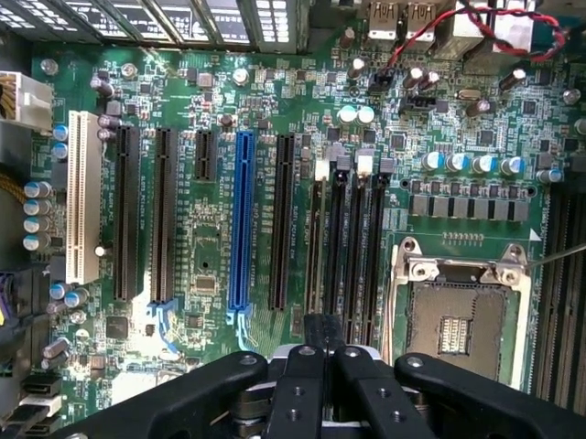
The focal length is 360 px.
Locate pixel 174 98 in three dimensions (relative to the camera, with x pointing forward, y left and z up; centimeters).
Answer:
(18.5, 6.1, 6.5)

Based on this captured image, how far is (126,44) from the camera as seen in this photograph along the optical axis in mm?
183

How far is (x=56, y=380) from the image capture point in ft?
0.624

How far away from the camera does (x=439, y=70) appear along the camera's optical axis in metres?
0.183

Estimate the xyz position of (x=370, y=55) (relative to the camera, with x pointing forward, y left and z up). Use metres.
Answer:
(0.182, -0.040, 0.086)

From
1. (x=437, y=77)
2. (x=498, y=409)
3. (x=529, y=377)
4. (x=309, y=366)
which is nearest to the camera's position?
(x=498, y=409)

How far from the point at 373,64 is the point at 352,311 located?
5.04 inches

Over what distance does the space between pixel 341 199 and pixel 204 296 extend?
0.089 meters

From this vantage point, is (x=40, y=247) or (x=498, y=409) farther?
(x=40, y=247)

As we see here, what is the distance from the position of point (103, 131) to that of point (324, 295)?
0.139 metres

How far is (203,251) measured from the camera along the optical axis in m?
0.190

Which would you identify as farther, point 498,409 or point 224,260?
point 224,260

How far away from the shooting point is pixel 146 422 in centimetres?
7.4

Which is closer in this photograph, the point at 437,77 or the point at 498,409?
the point at 498,409

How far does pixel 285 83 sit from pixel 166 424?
0.522 feet

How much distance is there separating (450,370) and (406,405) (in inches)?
0.99

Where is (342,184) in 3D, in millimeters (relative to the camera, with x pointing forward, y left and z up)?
(178, -25, 20)

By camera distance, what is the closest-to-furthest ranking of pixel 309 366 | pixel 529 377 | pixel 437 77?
pixel 309 366, pixel 437 77, pixel 529 377

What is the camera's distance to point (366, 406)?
0.080m

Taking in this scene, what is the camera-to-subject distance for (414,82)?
0.177 metres

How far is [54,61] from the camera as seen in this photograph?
18.3cm

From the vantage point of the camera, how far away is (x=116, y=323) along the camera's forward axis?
0.193m
